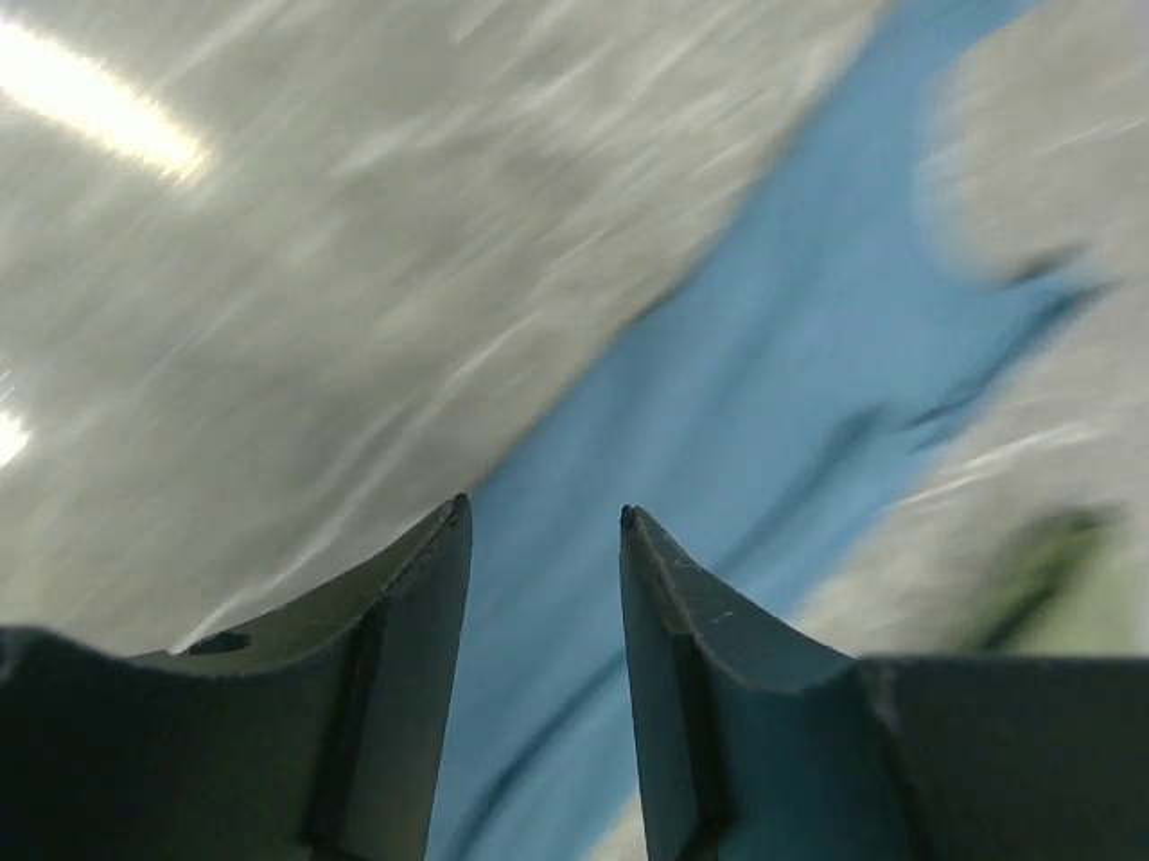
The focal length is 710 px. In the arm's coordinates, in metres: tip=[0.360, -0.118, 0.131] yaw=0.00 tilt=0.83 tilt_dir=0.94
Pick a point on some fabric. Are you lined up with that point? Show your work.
Fabric: pixel (780, 399)
Where the gripper would land, going straight down: (370, 412)
Gap right in the picture ~ 0.209 m
Gap up in the picture ~ -0.014 m
Picture right, in the arm's axes = (cos(yaw), sin(yaw)) = (cos(0.00), sin(0.00)) = (1.000, 0.000)
Picture up, in the arm's axes = (-sin(yaw), cos(yaw)) = (0.000, 1.000)
Move = gap right * picture right + gap up * picture up = 0.209 * (1.000, 0.000) + (-0.014) * (0.000, 1.000) = (0.209, -0.014) m
New position = tip + move = (0.360, -0.118) + (0.209, -0.014) = (0.569, -0.132) m
Distance to move = sqrt(0.209**2 + (-0.014)**2) = 0.209 m
Lined up (within 0.02 m)? 0.209 >= 0.02, so no
